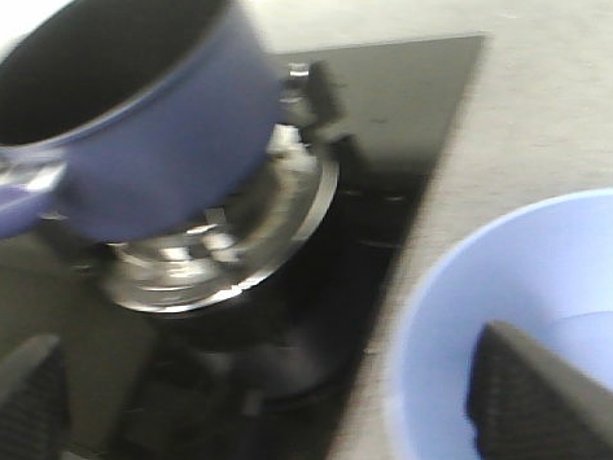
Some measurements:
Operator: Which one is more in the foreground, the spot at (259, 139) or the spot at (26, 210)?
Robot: the spot at (26, 210)
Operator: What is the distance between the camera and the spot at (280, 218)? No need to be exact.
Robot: approx. 389 millimetres
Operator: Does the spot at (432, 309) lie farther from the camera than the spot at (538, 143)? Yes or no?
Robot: no
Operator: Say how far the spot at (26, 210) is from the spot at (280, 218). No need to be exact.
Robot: approx. 156 millimetres
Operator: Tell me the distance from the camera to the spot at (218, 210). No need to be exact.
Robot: approx. 364 millimetres
